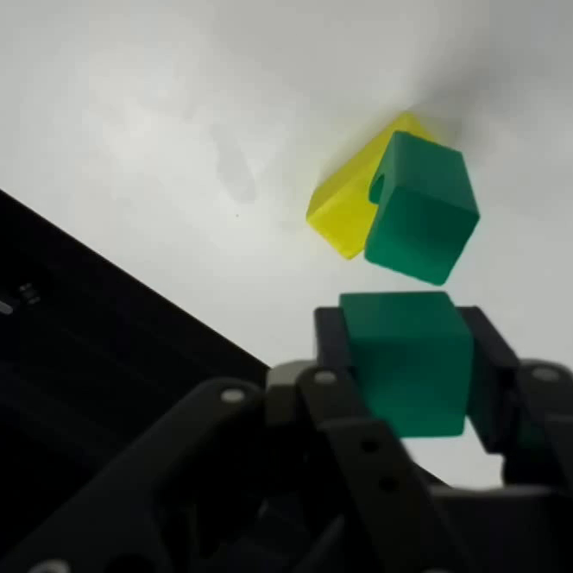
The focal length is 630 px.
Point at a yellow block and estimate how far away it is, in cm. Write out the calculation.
Location: (341, 209)
Opposite edges: (326, 239), (411, 113)
Size in pixels = √((411 - 326)² + (239 - 113)²) = 152 px
True size ≈ 6.5 cm
Distance = focal length · true size / size in pixels = 630 · 6.5 / 152 = 26.9 cm
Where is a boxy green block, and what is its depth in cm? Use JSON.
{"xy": [422, 192], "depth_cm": 20.3}
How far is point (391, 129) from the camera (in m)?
0.28
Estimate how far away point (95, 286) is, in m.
1.25
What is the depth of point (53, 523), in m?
0.09
